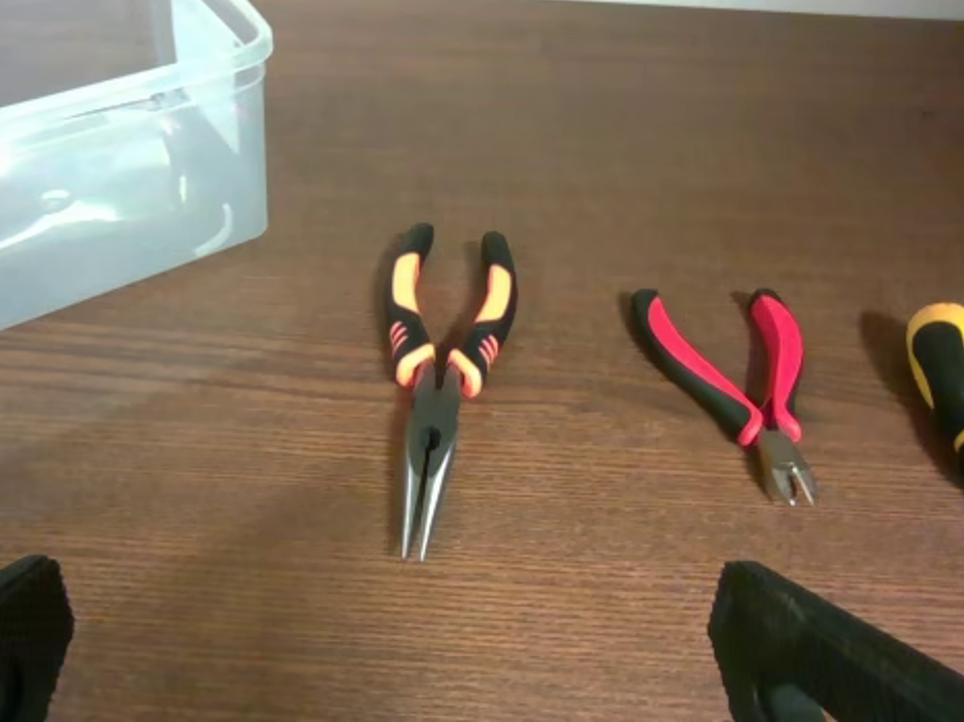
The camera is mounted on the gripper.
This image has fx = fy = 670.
**Does the end effector need a leftward or rightward shift to align with the yellow-and-black handled screwdriver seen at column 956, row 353?
a) right
b) left**
a)

**Would the hand remain short of the yellow-and-black handled screwdriver following a 8.5 inches forward move along its axis?
a) No
b) Yes**
a)

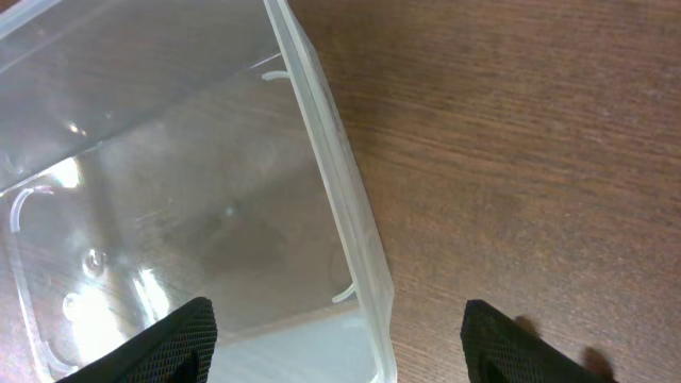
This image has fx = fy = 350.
**Does the end effector need a leftward or rightward shift to align with the container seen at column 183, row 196?
a) right
b) left**
b)

**Would the hand remain short of the container following a 10 inches forward move along its axis?
a) No
b) Yes**
a)

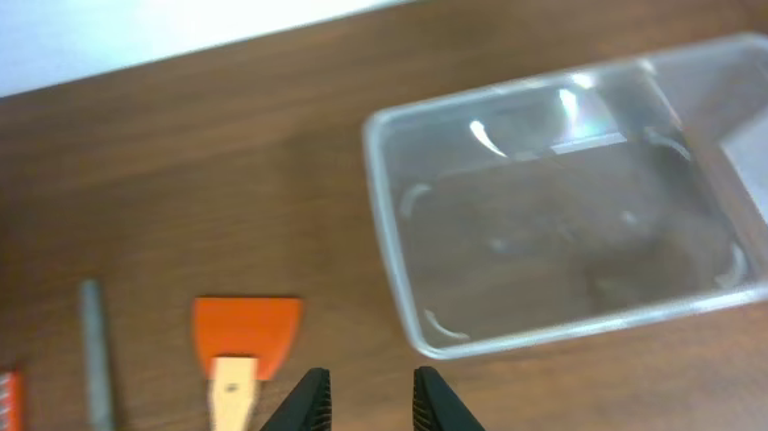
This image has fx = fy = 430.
**Does the end effector need a leftward or rightward shift to align with the container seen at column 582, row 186?
a) right
b) left**
a)

**Would the hand remain short of the container following a 5.6 inches forward move along its axis?
a) Yes
b) No**
a)

